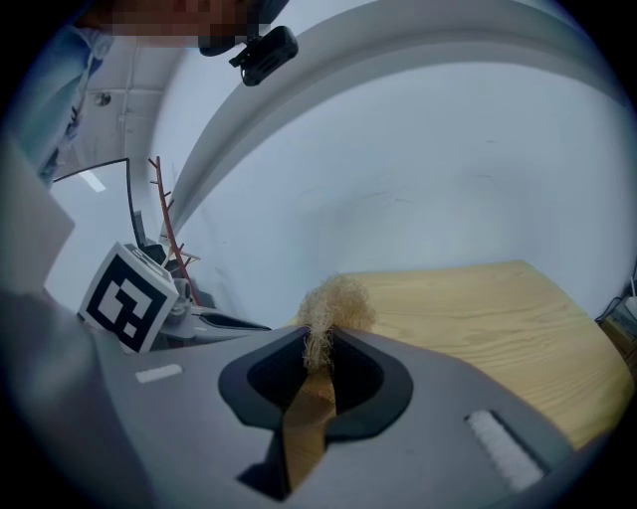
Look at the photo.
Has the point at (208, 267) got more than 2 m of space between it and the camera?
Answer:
no
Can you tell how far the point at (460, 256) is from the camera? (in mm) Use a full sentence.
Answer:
The estimated depth of the point at (460, 256) from the camera is 303 mm.
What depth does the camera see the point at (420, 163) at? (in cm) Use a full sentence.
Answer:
The distance between the lens and the point at (420, 163) is 29.6 cm.
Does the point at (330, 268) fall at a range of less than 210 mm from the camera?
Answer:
no
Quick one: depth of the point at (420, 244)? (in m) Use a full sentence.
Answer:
Seen from the camera, the point at (420, 244) lies at a depth of 0.351 m.
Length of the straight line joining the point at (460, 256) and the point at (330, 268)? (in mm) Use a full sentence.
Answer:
A straight line from the point at (460, 256) to the point at (330, 268) would be 390 mm long.
